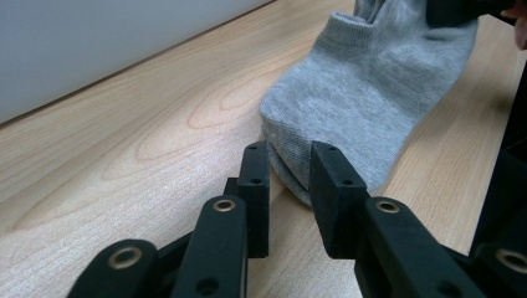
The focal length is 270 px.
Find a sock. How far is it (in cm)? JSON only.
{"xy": [373, 79], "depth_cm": 15.5}
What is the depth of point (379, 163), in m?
0.124
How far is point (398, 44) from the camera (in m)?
0.154
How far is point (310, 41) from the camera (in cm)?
20.9
